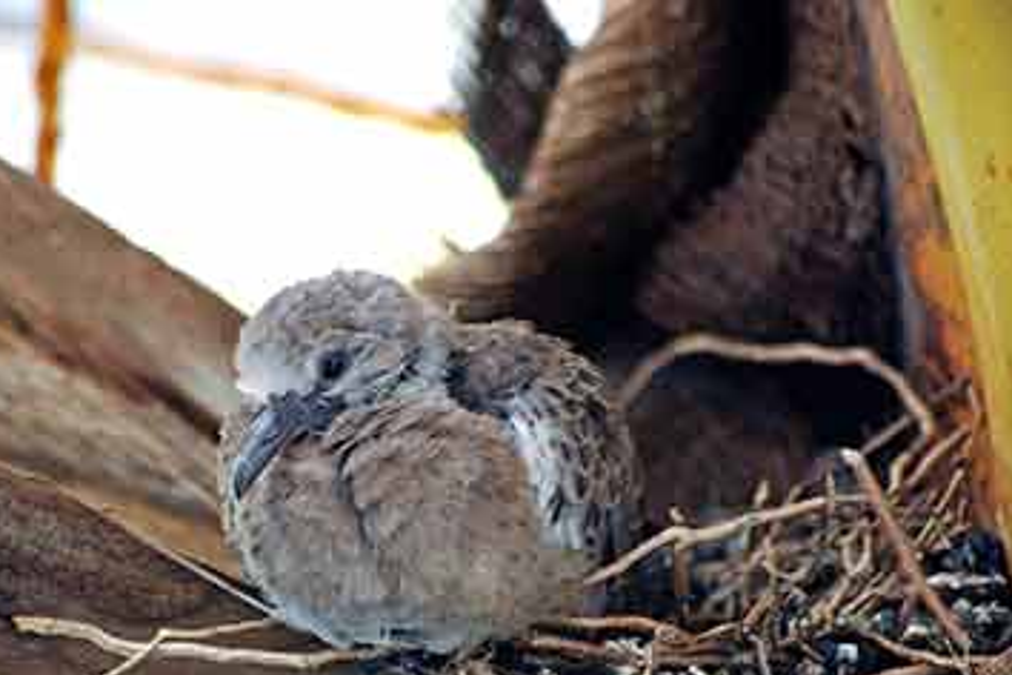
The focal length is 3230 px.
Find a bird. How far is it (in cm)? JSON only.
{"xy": [418, 470], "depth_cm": 71.3}
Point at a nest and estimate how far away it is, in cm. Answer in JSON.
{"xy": [793, 633], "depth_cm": 72.1}
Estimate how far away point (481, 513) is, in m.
0.71
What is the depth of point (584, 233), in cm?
87.4
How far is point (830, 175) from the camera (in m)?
0.87
